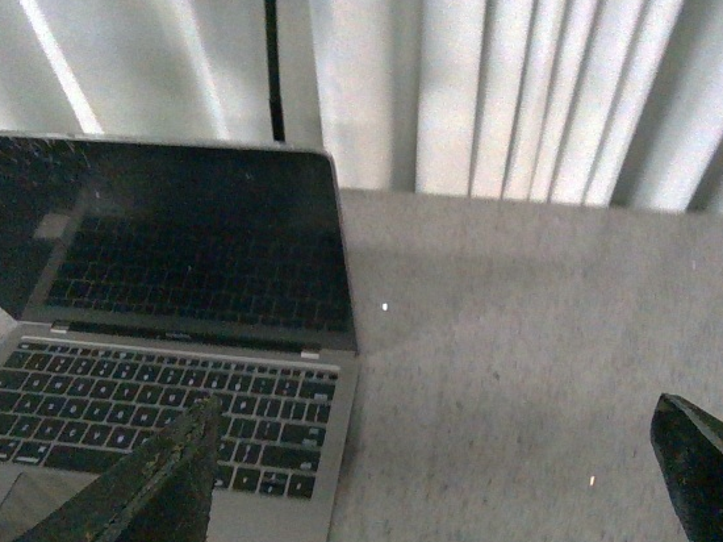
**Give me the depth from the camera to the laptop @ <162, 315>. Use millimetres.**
approx. 420 mm

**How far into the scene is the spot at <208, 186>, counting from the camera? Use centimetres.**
approx. 29.4 cm

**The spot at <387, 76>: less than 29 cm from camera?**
no

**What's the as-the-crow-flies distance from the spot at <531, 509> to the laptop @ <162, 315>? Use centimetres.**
approx. 30.9 cm

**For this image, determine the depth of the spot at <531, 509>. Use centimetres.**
approx. 33.4 cm

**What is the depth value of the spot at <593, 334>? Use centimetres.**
approx. 43.7 cm

